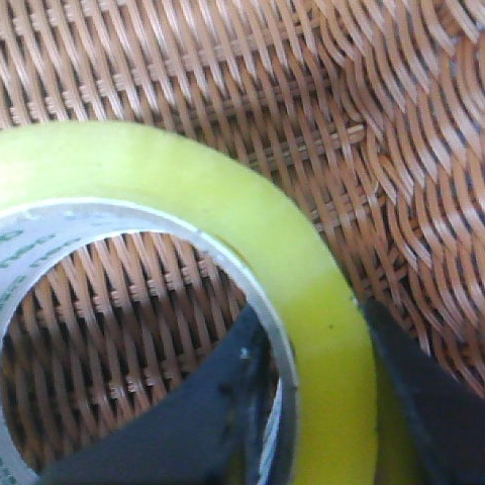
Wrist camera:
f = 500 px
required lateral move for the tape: left
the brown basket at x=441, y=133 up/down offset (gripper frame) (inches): 2 up
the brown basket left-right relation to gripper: right
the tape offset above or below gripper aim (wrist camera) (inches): 2 up
